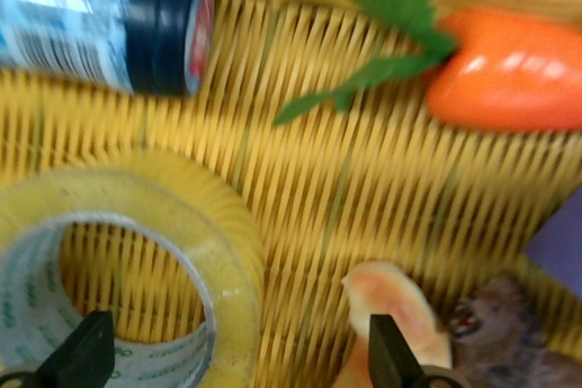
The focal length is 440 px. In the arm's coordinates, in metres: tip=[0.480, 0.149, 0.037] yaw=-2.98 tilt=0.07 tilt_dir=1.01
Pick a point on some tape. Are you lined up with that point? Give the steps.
Tape: pixel (7, 310)
Going straight down, the gripper lands at: (245, 324)
Offset right in the picture ≈ -0.088 m
Offset up in the picture ≈ 0.007 m
Picture right, in the arm's axes = (cos(yaw), sin(yaw)) = (cos(-2.98), sin(-2.98)) = (-0.987, -0.161)
Picture up, in the arm's axes = (-sin(yaw), cos(yaw)) = (0.161, -0.987)
Move = offset right · picture right + offset up · picture up = -0.088 · (-0.987, -0.161) + 0.007 · (0.161, -0.987) = (0.088, 0.007) m
New position = tip + move = (0.480, 0.149) + (0.088, 0.007) = (0.568, 0.156) m
Length of the move = √(0.088² + 0.007²) = 0.088 m
Lined up (within 0.02 m)? 0.088 ≥ 0.02, so no
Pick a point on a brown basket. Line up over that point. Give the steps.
Brown basket: pixel (377, 181)
Going straight down, the gripper lands at: (245, 324)
Offset right in the picture ≈ 0.053 m
Offset up in the picture ≈ 0.048 m
Picture right, in the arm's axes = (cos(yaw), sin(yaw)) = (cos(-2.98), sin(-2.98)) = (-0.987, -0.161)
Picture up, in the arm's axes = (-sin(yaw), cos(yaw)) = (0.161, -0.987)
Move = offset right · picture right + offset up · picture up = 0.053 · (-0.987, -0.161) + 0.048 · (0.161, -0.987) = (-0.045, -0.056) m
New position = tip + move = (0.480, 0.149) + (-0.045, -0.056) = (0.435, 0.093) m
Length of the move = √((-0.045)² + (-0.056)²) = 0.072 m
Lined up before moving (within 0.02 m)? 0.072 ≥ 0.02, so no
